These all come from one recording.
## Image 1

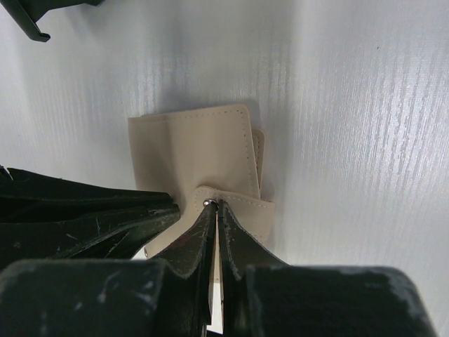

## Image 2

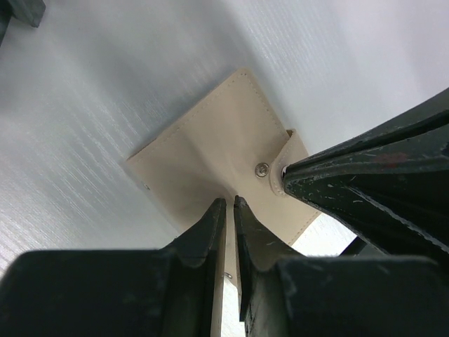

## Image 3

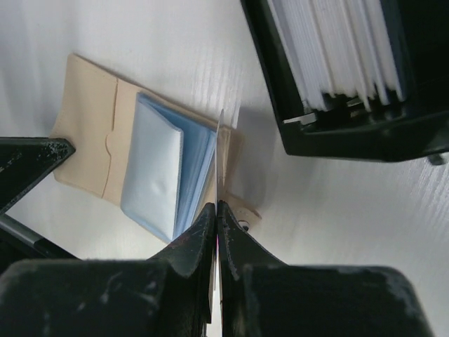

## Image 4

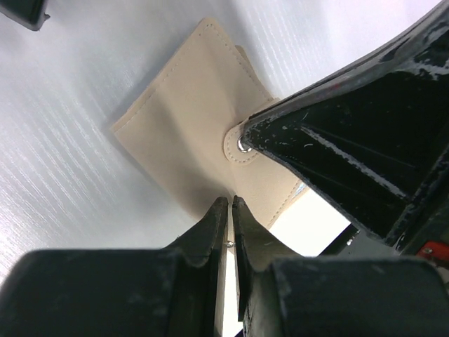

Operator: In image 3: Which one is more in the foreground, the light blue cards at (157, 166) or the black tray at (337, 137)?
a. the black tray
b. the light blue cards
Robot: a
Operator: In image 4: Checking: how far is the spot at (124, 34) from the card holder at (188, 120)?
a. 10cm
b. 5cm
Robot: b
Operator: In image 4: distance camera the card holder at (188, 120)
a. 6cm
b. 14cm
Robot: b
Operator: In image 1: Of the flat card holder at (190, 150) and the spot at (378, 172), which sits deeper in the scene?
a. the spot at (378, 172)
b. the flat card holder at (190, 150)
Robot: b
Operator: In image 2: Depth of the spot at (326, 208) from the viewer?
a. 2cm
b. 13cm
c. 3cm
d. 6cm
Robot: b
